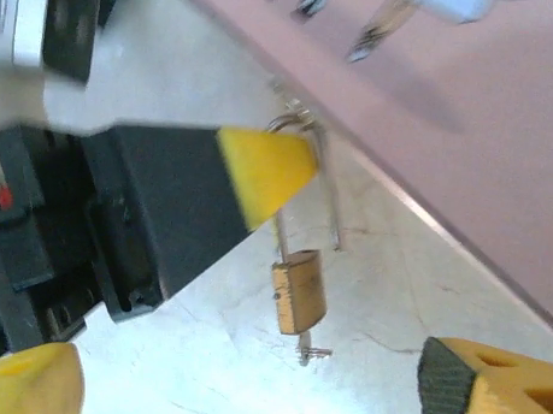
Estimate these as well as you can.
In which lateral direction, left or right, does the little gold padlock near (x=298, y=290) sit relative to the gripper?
right
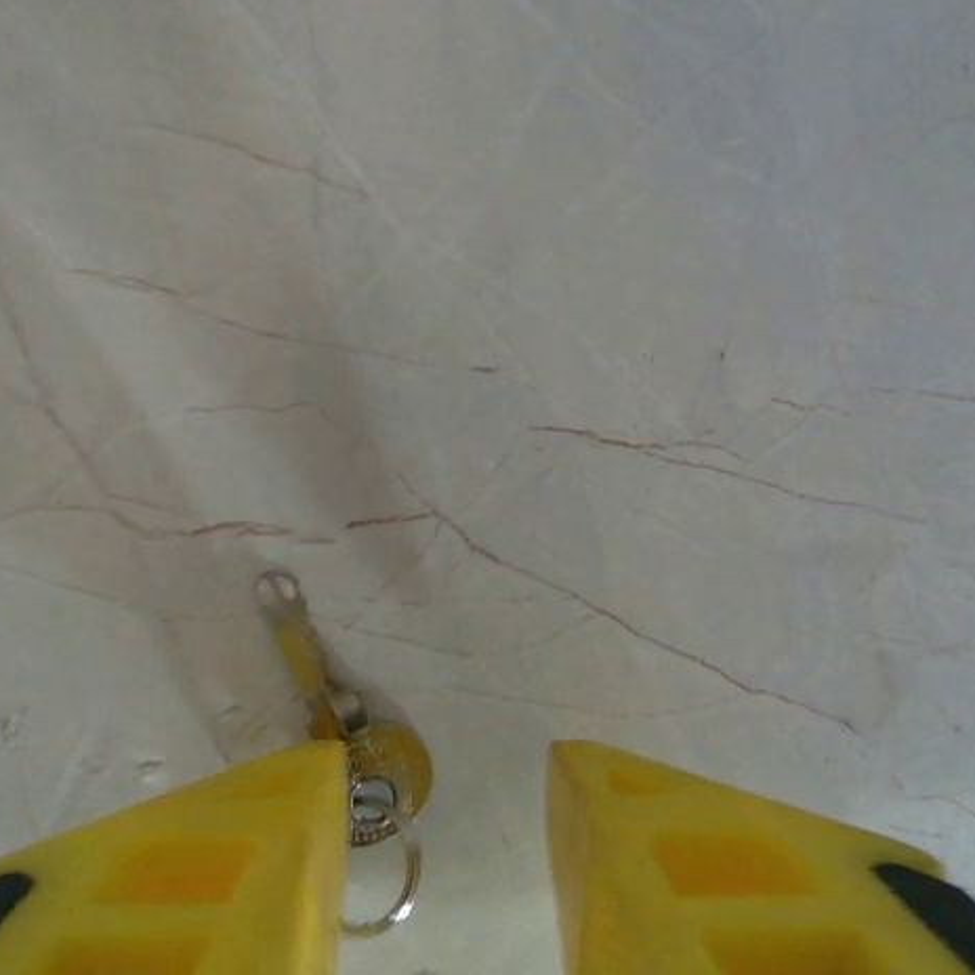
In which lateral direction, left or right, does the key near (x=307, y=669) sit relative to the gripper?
left
